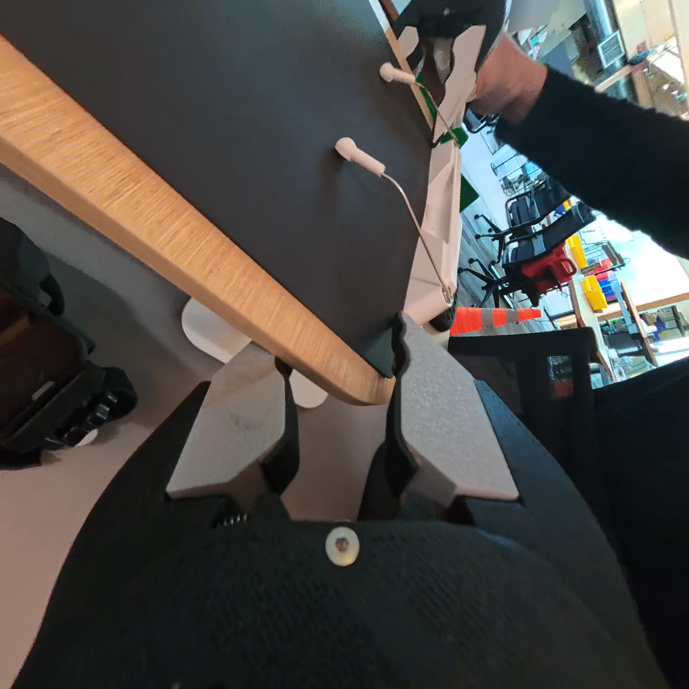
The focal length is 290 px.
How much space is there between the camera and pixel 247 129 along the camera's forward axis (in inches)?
4.21

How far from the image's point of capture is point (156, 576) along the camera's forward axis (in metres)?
0.05

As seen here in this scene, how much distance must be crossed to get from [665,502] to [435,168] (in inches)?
15.48

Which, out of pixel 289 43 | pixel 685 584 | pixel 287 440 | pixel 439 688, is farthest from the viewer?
pixel 685 584

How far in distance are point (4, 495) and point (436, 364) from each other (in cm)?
24.2

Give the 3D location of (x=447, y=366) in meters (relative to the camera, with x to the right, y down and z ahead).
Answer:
(0.035, 0.007, 0.098)

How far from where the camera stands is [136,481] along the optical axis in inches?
2.50

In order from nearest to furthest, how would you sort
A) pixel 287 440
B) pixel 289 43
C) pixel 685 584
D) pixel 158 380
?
pixel 287 440 < pixel 289 43 < pixel 158 380 < pixel 685 584

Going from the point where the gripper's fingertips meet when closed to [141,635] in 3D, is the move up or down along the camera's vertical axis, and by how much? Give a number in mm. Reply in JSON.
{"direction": "down", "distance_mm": 56}

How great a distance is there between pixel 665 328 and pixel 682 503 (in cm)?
635.7

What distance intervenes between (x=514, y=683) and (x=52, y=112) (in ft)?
0.44

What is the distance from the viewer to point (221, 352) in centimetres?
26.2

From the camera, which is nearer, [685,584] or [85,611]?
[85,611]

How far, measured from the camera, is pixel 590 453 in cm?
36.7

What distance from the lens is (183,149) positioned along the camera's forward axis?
0.09 metres

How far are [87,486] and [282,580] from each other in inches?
8.39

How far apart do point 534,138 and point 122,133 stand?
0.45m

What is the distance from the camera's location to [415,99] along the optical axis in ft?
0.87

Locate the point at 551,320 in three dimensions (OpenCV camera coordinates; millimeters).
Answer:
(3408, -394, 4770)

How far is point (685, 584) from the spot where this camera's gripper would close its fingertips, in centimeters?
38.8

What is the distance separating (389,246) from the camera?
6.33 inches

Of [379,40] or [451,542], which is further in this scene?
[379,40]

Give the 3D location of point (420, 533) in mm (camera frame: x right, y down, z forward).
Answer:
(13, 34, 51)

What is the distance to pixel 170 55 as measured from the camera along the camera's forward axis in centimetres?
9.1

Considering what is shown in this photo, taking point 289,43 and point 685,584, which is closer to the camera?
point 289,43

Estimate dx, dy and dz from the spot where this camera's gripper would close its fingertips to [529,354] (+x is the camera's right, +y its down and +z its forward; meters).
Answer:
(0.318, 0.033, 0.344)

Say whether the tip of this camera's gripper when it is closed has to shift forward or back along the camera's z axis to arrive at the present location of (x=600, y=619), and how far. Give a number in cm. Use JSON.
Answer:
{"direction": "back", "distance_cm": 10.7}
